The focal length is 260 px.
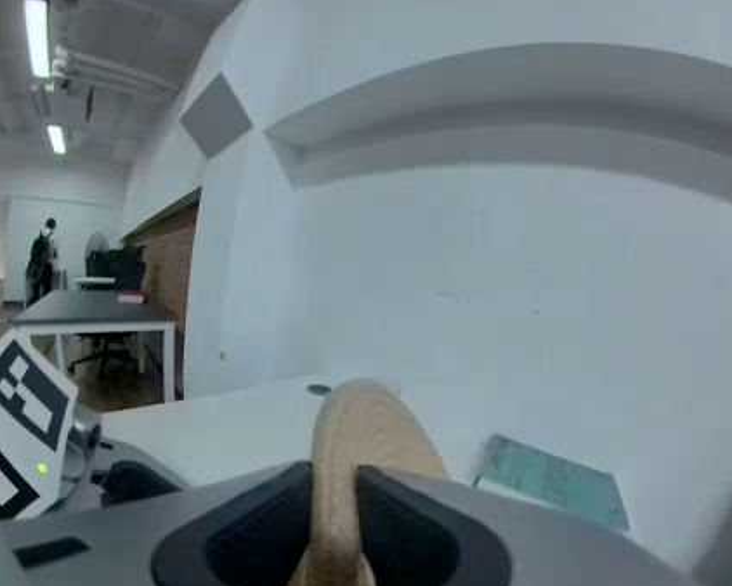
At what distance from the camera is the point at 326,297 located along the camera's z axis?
0.76 metres

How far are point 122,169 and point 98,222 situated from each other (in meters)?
1.28

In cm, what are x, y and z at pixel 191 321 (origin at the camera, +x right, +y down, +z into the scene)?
(-72.0, 10.1, 94.0)

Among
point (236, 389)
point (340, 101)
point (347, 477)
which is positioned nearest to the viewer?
point (347, 477)

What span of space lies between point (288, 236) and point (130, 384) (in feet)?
6.92

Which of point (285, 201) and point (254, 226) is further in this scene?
point (285, 201)

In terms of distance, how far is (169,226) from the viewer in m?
1.96

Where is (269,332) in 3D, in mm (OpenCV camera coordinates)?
(-341, 134, 880)

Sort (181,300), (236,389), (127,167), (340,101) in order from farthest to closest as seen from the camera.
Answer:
(127,167)
(181,300)
(236,389)
(340,101)

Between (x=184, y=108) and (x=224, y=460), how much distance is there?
1.28 metres

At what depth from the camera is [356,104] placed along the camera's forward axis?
2.056 feet

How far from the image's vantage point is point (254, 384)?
2.767 ft

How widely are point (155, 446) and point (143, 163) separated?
441.1 centimetres

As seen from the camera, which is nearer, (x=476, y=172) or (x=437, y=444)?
(x=437, y=444)

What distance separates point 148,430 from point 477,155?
835mm

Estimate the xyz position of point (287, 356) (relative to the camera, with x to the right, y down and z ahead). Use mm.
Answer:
(-267, 212, 841)

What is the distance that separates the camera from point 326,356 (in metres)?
0.74

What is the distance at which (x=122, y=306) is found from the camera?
3.877 feet

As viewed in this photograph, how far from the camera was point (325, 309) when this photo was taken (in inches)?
29.89

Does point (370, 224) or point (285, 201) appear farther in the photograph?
point (285, 201)

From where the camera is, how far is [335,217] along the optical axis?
77.1cm

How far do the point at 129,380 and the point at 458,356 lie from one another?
2.62 metres

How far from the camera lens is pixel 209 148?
930mm
